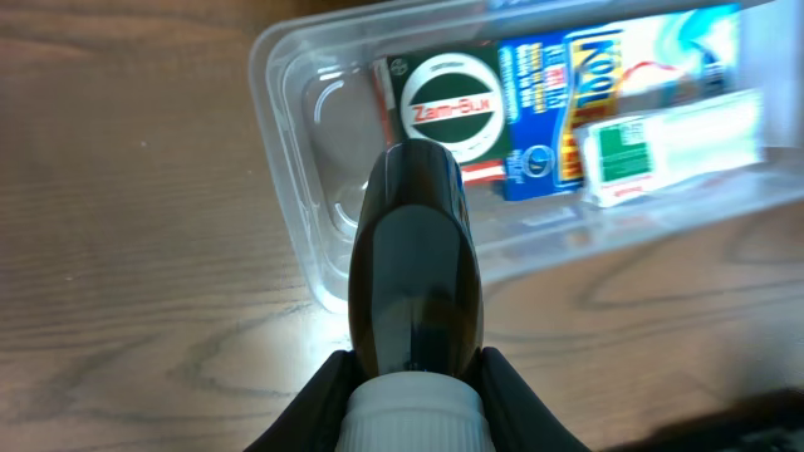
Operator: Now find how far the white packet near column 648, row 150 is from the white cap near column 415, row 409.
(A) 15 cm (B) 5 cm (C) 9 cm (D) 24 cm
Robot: D
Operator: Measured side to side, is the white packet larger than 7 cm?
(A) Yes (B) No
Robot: B
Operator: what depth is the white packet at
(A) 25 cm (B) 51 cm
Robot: A
